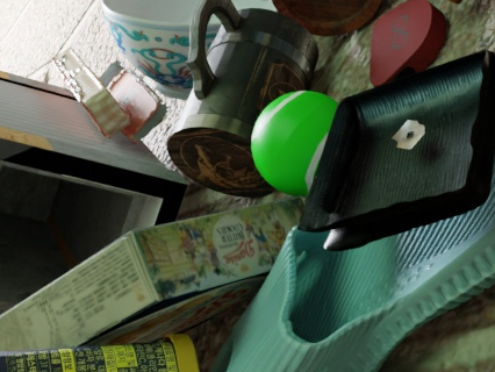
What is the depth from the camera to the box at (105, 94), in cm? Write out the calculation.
Opposite edges: (64, 49), (139, 139)
Physical size across the view ≈ 9.1 cm
Size in pixels = √((139 − 64)² + (139 − 49)²) = 117 px
Focal length ≈ 1070 px
Depth = focal length × physical size ÷ size in pixels = 1070 × 9.1 ÷ 117 = 83.2 cm
